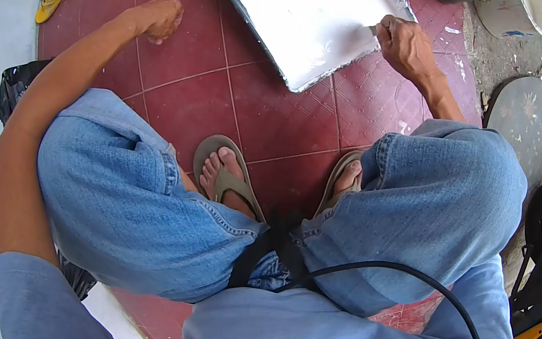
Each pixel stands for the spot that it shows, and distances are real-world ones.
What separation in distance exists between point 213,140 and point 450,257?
1.430 ft

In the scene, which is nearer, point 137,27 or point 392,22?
point 137,27

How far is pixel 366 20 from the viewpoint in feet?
1.192

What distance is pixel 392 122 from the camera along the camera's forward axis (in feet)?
1.513

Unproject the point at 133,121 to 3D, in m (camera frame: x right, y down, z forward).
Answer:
(-0.138, -0.047, 0.214)

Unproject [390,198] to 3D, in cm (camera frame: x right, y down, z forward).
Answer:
(9.0, 2.2, 16.8)

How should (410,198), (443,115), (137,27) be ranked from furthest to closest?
1. (443,115)
2. (137,27)
3. (410,198)

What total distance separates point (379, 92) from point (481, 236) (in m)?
0.395

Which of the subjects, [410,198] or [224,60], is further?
[224,60]

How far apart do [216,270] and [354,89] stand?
40.6 centimetres

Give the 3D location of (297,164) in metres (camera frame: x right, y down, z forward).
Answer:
(0.054, -0.011, 0.510)

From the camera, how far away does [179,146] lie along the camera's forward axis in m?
0.508

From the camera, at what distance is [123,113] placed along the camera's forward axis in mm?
202

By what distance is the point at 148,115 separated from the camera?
0.481 meters

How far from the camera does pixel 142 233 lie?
0.183 m

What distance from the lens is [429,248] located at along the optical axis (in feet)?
0.479

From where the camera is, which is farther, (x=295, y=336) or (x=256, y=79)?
(x=256, y=79)

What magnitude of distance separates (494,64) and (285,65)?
0.596 meters

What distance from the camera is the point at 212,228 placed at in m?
0.254

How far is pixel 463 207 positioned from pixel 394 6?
16.30 inches

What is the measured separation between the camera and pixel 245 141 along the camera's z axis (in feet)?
1.626

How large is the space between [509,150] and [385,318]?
78.5 centimetres

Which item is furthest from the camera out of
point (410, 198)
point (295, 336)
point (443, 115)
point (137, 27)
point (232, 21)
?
point (232, 21)
